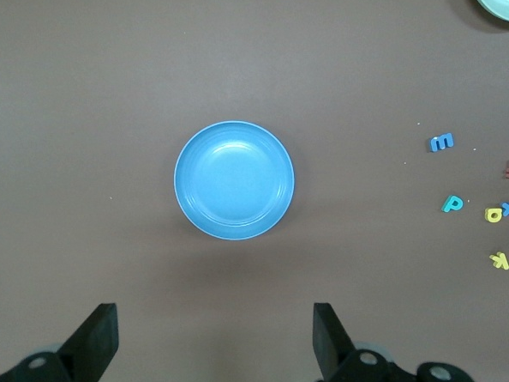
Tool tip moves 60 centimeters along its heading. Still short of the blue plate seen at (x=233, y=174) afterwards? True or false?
False.
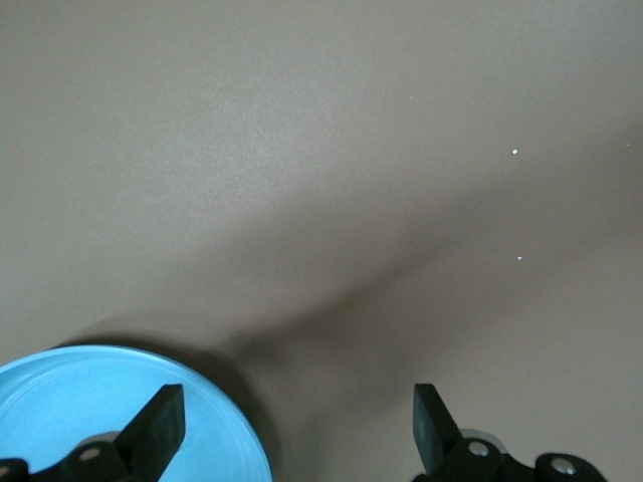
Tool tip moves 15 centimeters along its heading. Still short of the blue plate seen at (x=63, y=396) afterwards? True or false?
False.
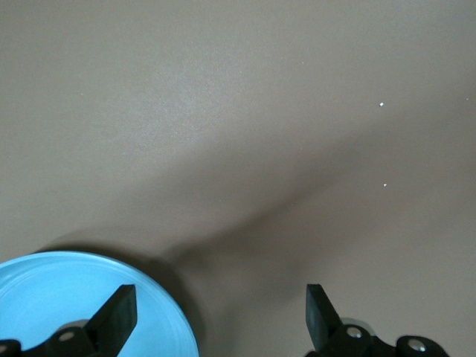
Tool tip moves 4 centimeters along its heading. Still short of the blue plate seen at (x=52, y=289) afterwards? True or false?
True.
